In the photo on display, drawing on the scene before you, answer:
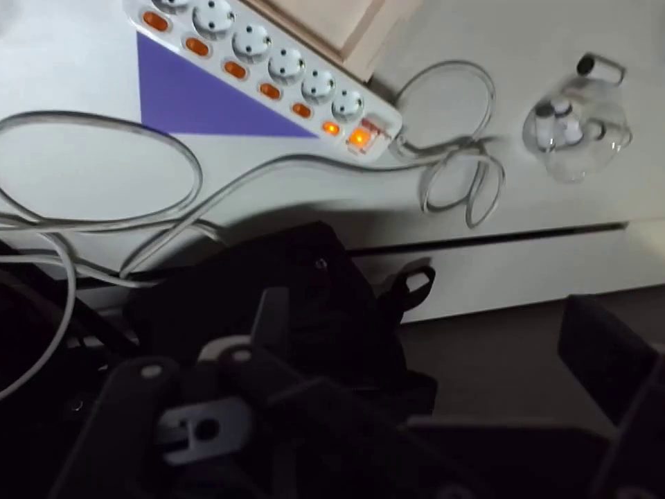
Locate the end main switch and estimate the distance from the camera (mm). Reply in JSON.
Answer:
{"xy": [360, 137], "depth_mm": 598}

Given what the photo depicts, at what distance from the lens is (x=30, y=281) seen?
0.61 metres

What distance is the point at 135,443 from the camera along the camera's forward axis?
3.40 inches

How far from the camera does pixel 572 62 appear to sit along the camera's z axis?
0.67 m

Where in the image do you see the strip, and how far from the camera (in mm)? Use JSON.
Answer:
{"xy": [294, 90], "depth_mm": 542}

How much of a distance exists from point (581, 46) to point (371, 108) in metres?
0.31

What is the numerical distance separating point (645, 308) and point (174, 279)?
3.012ft

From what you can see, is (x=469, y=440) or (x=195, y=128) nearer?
(x=469, y=440)

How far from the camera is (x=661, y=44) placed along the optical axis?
701mm

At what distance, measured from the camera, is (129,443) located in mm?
86

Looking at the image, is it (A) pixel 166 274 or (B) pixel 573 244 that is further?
(B) pixel 573 244

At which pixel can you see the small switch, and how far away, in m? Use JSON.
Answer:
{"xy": [330, 128], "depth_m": 0.582}

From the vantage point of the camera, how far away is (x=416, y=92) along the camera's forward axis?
2.064 ft

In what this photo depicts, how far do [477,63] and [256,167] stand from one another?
0.994ft

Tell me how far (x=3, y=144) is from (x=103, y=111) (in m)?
0.11

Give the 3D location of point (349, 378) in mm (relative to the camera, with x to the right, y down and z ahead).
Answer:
(20, 153, 600)

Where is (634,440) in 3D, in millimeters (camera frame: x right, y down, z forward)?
(49, 31, 82)

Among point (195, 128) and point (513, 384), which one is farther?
point (513, 384)

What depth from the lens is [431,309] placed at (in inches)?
34.90

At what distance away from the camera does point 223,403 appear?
4.43 inches
